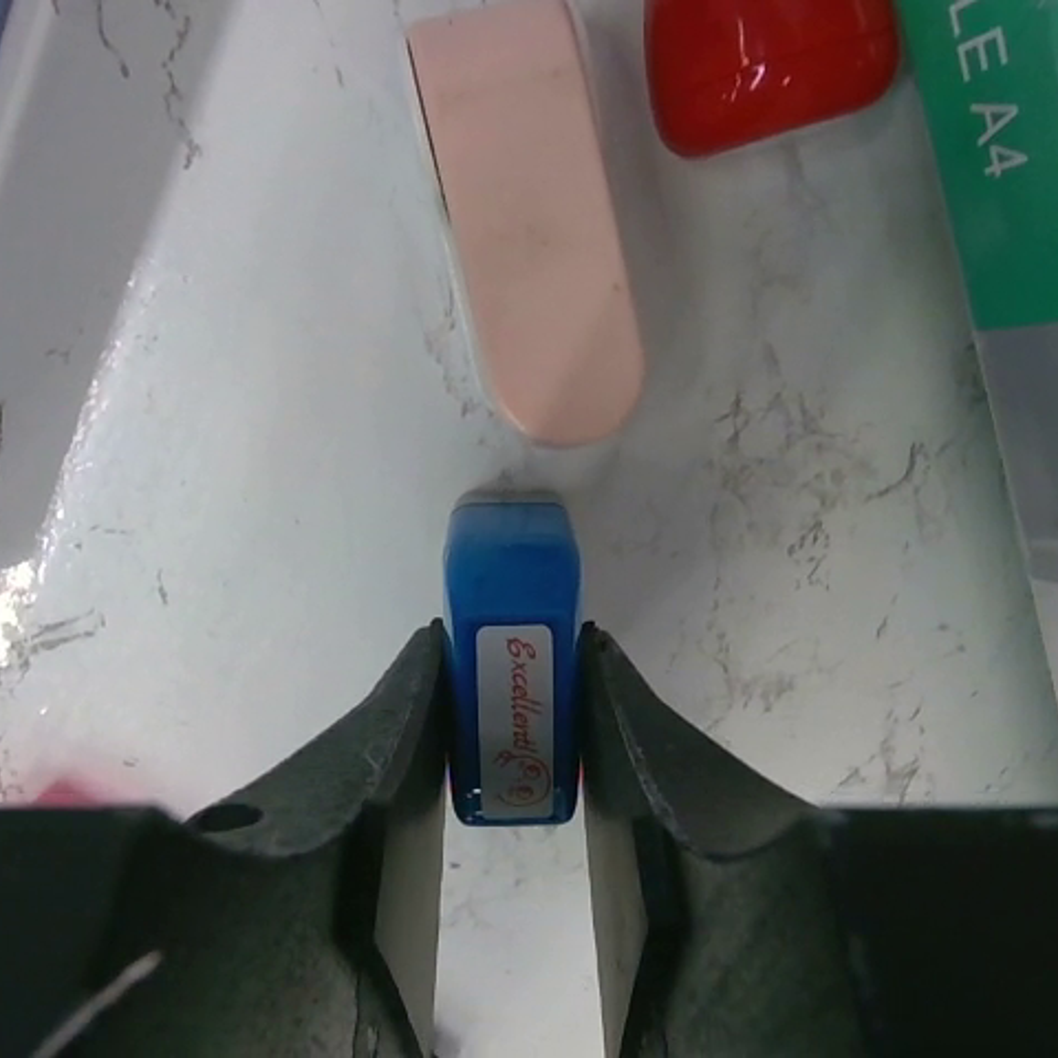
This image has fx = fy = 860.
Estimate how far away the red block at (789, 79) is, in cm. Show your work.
Real size ≈ 3.4 cm
Edges: (649, 79), (893, 79)
Apparent size = 893 − 649 = 244 px
Depth = focal length × real size / apparent size = 860 × 3.4 / 244 = 12.0 cm
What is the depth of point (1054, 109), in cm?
10.6
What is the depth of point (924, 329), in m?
0.16
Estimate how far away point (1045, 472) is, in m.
0.13
